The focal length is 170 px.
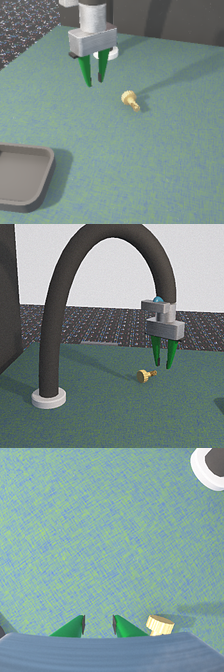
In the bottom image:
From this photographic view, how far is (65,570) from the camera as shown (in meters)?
0.243

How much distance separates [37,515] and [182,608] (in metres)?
0.266

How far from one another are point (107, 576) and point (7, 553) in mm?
160

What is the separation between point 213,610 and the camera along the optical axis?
0.839ft

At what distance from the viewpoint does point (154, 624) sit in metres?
0.217

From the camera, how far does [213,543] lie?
0.258m

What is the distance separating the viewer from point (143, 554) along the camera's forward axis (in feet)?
0.821

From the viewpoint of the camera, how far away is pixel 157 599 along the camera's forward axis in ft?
0.821

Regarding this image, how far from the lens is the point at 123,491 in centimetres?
25.1

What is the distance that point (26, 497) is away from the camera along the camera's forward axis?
0.242 metres

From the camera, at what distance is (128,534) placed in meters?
0.250

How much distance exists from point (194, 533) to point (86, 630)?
0.739 feet

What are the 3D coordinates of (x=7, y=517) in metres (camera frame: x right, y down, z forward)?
(-0.166, -0.069, 0.239)

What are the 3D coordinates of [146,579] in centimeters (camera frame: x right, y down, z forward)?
(5.0, 2.9, 25.0)

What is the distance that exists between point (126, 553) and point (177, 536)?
0.085m

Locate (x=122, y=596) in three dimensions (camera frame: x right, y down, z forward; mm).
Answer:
(15, 52, 247)
